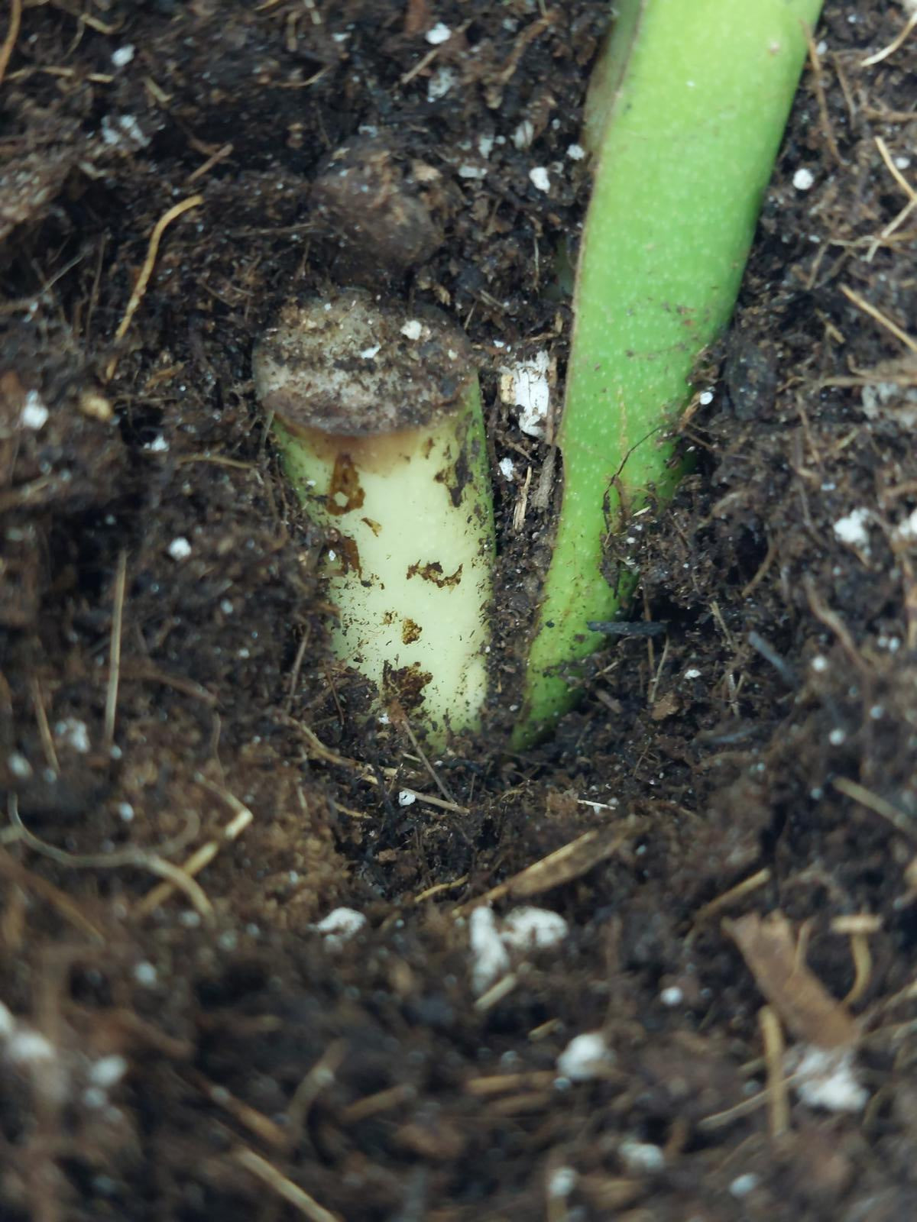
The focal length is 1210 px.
How big is the dry brown leaf fragment seen at [792, 981] along its longest side (metres)? 0.011
How big is the thin twig in soil seen at [115, 651] along its longest side (metres)? 0.015
Say the depth of the dry brown leaf fragment seen at [792, 981]. Measure in metres. 0.079
Please report the distance between the lens and the thin twig in soil seen at [115, 651]. Measure in metres. 0.089
What's the depth to the plant cutting seen at [391, 492] (metres)? 0.102
